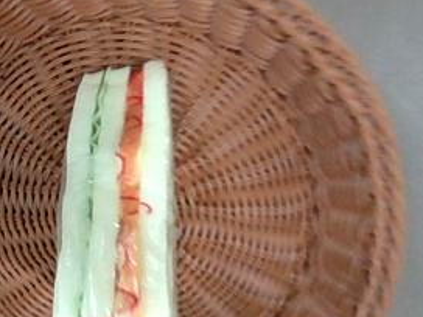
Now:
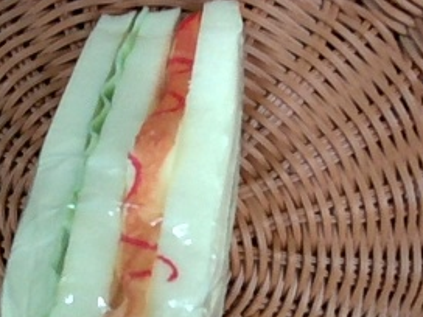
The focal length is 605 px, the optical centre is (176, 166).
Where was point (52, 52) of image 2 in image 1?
[55, 95]
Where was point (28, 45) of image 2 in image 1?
[40, 92]
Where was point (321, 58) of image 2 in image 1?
[216, 88]
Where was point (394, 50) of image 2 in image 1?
[260, 80]
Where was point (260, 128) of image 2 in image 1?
[183, 132]
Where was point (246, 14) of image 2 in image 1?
[170, 65]
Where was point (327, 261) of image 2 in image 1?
[232, 210]
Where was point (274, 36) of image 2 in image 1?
[187, 77]
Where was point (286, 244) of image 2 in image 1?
[206, 201]
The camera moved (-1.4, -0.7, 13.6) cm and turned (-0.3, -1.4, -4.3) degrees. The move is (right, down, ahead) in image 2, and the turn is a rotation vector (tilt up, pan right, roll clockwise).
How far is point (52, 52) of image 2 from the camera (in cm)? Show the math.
In image 1: (55, 95)
Lens distortion: small
Without the rotation = (55, 95) rotated by (0.3, 1.4, 4.3) degrees = (76, 84)
Disparity in y = 84 - 52 = 32 px
Pixels from centre = 84 - 166 = -82 px
Depth = (focal length * move down - pixels from centre * move ahead) / disparity = (605 * (-0.7) - (-82) * 13.6) / 32 = (-423.5 - (-1115.2)) / 32 = 691.7 / 32 = 21.6 cm
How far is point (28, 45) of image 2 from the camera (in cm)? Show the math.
In image 1: (40, 92)
Lens distortion: small
Without the rotation = (40, 92) rotated by (0.3, 1.4, 4.3) degrees = (61, 80)
Disparity in y = 80 - 45 = 35 px
Pixels from centre = 80 - 166 = -86 px
Depth = (focal length * move down - pixels from centre * move ahead) / disparity = (605 * (-0.7) - (-86) * 13.6) / 35 = (-423.5 - (-1169.6)) / 35 = 746.1 / 35 = 21.3 cm
